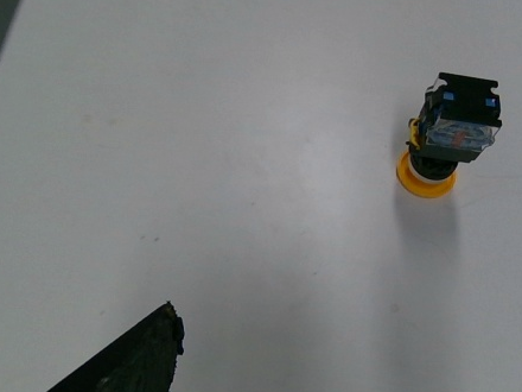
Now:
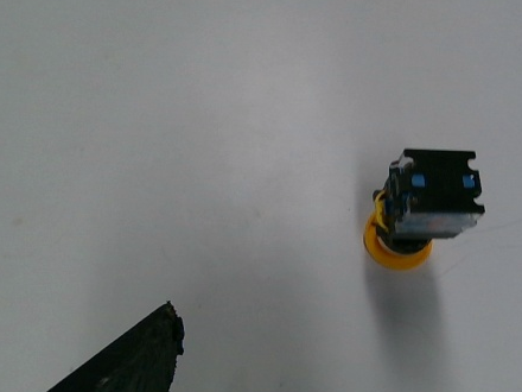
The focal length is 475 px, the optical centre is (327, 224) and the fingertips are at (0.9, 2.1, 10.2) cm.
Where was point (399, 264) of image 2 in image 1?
[425, 192]
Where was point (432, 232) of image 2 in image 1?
[456, 148]
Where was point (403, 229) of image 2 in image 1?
[432, 142]
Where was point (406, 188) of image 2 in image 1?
[438, 101]
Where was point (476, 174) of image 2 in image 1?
[497, 98]
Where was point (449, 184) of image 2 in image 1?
[474, 102]
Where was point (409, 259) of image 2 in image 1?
[435, 188]
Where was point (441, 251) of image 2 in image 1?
[463, 187]
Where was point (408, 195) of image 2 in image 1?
[439, 108]
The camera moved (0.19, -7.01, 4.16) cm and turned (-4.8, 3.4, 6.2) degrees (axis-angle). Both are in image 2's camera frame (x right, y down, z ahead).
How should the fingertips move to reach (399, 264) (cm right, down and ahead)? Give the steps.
Same point in image 1: (425, 192)
Lens distortion: small
Corrected for the turn = (425, 192) rotated by (4.8, -3.4, -6.2) degrees = (391, 143)
Parallax in y = 143 − 264 = -121 px
Pixels from centre = 143 − 224 = -81 px
Depth = (focal length × move down − pixels from centre × move ahead) / parallax = (475 × (-7.01) − (-81) × 4.16) / (-121) = (-3329.75 − (-336.96)) / (-121) = -2992.79 / (-121) = 24.7 cm
Right of the camera = (x − centre x) × depth / focal length = (399 − 327) × 24.7 / 475 = 3.7 cm
Down from the camera = (y − centre y) × depth / focal length = (264 − 224) × 24.7 / 475 = 2.1 cm
From the fingertips = (right, down, depth) − fingertips = (3.7, 2.1, 24.7) − (0.9, 2.1, 10.2) = (2.8, 0.0, 14.5) cm
Is that point where the fingertips would close? no
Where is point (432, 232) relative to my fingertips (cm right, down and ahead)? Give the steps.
Same point in image 1: (456, 148)
Lens distortion: small
Corrected for the turn = (456, 148) rotated by (4.8, -3.4, -6.2) degrees = (417, 96)
Parallax in y = 96 − 232 = -136 px
Pixels from centre = 96 − 224 = -128 px
Depth = (focal length × move down − pixels from centre × move ahead) / parallax = (475 × (-7.01) − (-128) × 4.16) / (-136) = (-3329.75 − (-532.48)) / (-136) = -2797.27 / (-136) = 20.6 cm
Right of the camera = (x − centre x) × depth / focal length = (432 − 327) × 20.6 / 475 = 4.6 cm
Down from the camera = (y − centre y) × depth / focal length = (232 − 224) × 20.6 / 475 = 0.3 cm
From the fingertips = (right, down, depth) − fingertips = (4.6, 0.3, 20.6) − (0.9, 2.1, 10.2) = (3.7, -1.8, 10.4) cm
Is that point where the fingertips would close? no
